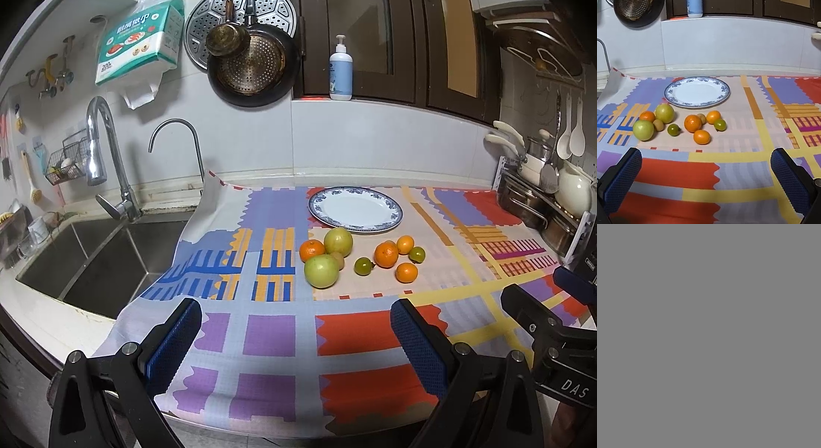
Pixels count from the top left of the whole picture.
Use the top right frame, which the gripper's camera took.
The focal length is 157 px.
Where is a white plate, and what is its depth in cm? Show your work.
Location: (697, 92)
Endpoints: (663, 94), (730, 92)
Size in the image = sqrt((730 - 663)^2 + (94 - 92)^2) = 67 px
Actual size ≈ 21.8 cm
Distance from the camera = focal length * actual size / size in the image = 157 * 21.8 / 67 = 51.1 cm
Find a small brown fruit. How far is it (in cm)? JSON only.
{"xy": [658, 125], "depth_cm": 36.2}
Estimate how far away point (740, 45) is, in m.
0.575
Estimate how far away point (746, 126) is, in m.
0.374
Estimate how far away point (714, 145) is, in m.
0.326
